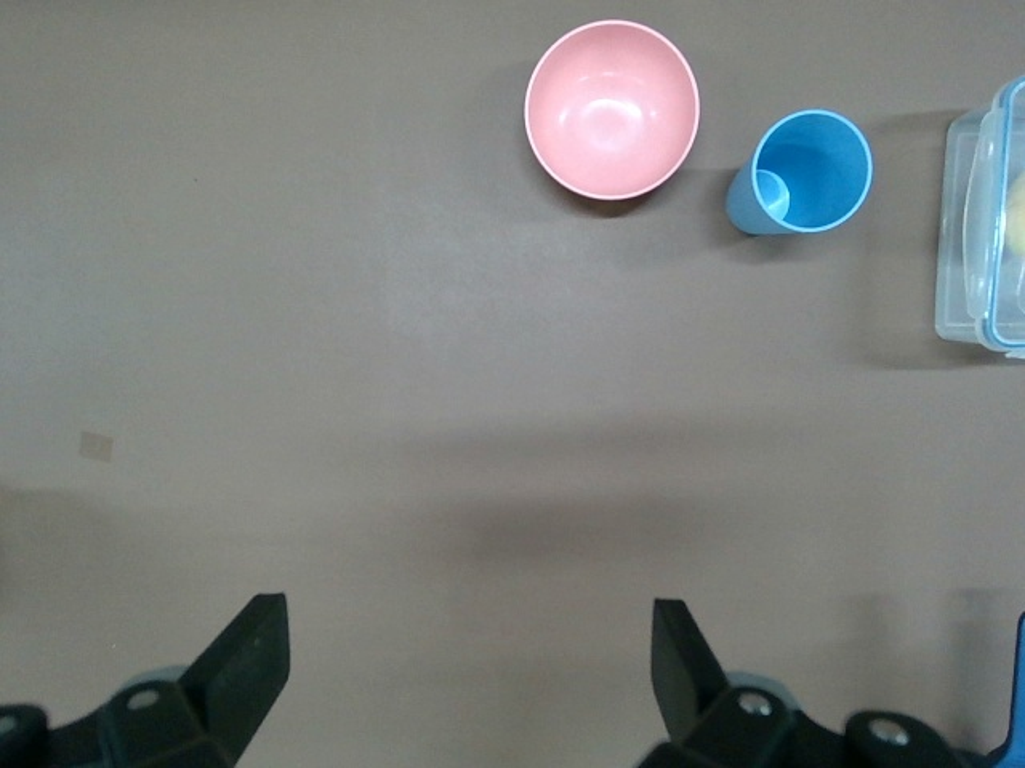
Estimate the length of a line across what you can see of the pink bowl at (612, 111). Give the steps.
Real size ≈ 13.6 cm
Edge pixels: (524, 110), (700, 110)
Size in pixels = 700 - 524 = 176 px
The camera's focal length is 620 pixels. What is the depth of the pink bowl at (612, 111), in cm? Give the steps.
Distance from the camera = focal length * real size / size in pixels = 620 * 13.6 / 176 = 47.9 cm
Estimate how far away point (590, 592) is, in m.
0.570
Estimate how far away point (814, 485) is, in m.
0.556
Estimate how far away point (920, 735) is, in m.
0.093
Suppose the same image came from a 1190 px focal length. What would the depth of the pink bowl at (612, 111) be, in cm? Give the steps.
Distance from the camera = focal length * real size / size in pixels = 1190 * 13.6 / 176 = 92.0 cm
